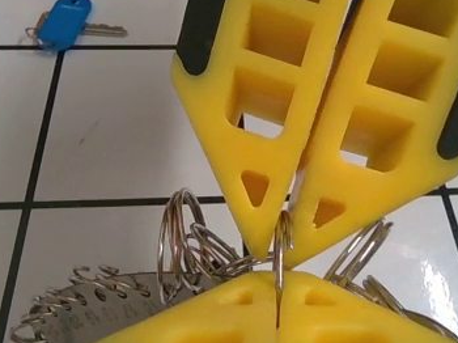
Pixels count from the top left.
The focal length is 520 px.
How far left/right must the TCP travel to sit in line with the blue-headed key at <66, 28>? 0.121 m left.
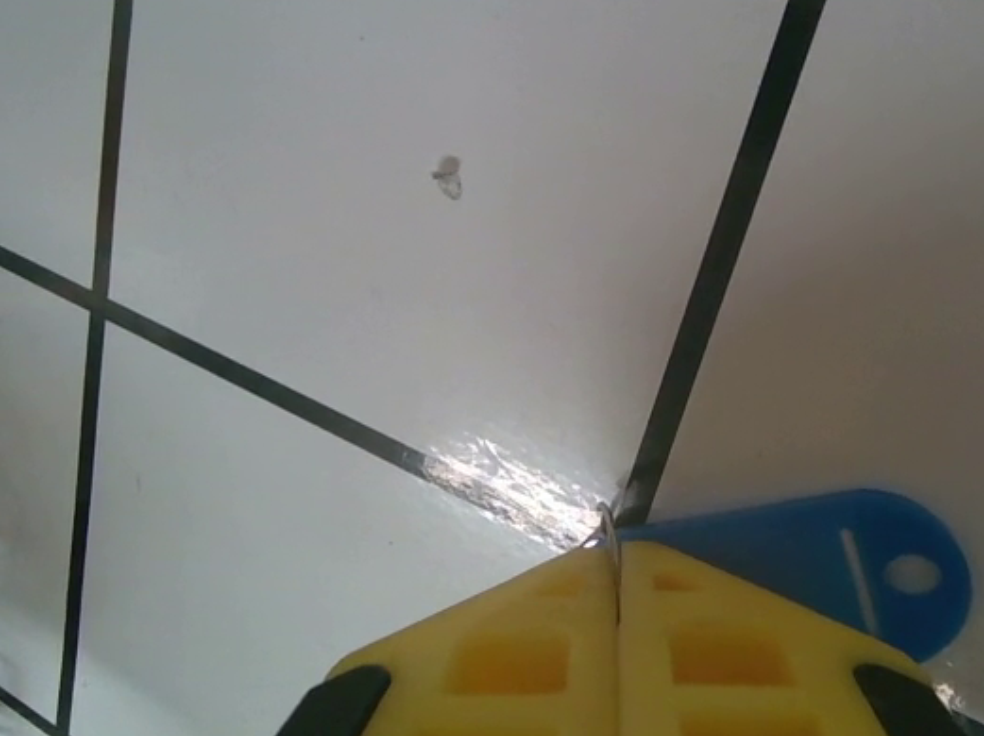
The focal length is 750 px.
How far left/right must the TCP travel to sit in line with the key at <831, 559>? 0.026 m right.
